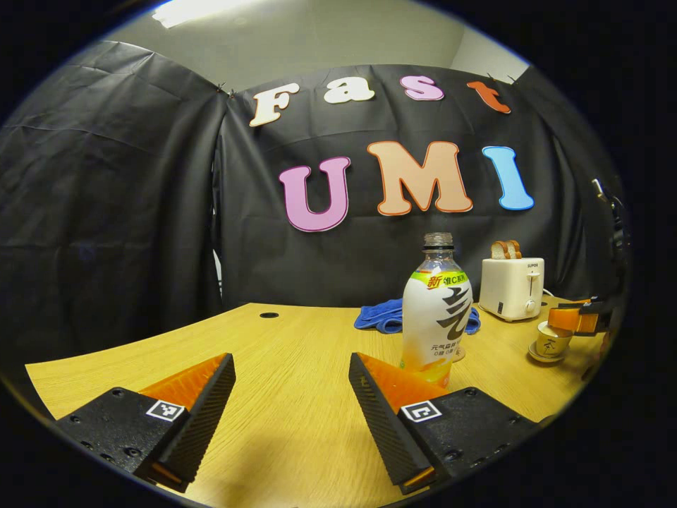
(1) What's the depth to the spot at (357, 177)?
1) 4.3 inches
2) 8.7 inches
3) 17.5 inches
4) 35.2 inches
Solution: 4
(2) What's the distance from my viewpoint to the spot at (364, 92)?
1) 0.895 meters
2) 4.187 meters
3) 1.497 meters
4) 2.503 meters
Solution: 1
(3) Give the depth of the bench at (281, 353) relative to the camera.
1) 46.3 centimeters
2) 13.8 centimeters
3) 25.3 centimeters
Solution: 1
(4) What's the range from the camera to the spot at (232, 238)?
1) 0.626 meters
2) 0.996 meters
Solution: 2
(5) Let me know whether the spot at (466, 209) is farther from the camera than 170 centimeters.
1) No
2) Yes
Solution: 1
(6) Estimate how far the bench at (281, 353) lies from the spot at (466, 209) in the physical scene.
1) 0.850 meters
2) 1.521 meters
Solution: 1
